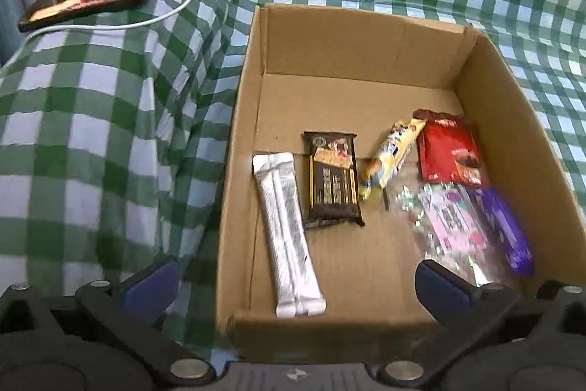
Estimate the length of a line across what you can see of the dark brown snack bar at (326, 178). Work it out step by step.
True size ≈ 4.6 cm
Edge pixels: (309, 179), (357, 178)
Apparent size = √((357 − 309)² + (179 − 178)²) = 48 px
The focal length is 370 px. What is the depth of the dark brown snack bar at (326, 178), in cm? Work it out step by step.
Distance = focal length × true size ÷ apparent size = 370 × 4.6 ÷ 48 = 35.5 cm
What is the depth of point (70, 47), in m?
0.276
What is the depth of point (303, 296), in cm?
28.3
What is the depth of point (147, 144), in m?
0.300
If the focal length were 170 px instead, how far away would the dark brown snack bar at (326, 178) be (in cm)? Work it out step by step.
Distance = focal length × true size ÷ apparent size = 170 × 4.6 ÷ 48 = 16.3 cm
